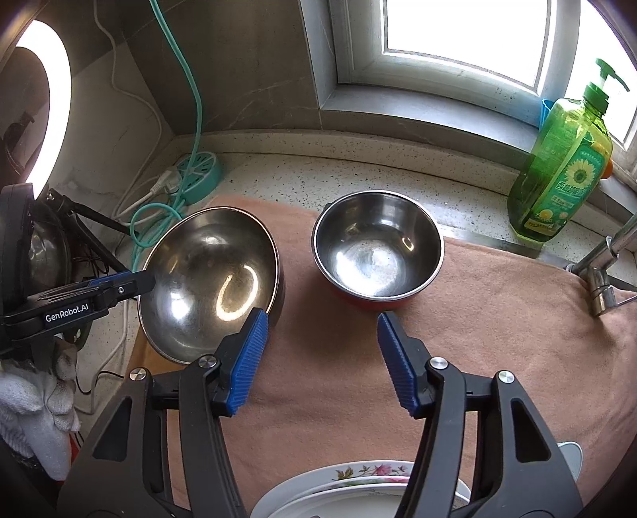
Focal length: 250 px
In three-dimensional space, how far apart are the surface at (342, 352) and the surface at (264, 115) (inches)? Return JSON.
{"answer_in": 14.1}
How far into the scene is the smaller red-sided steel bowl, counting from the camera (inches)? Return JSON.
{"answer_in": 9.0}
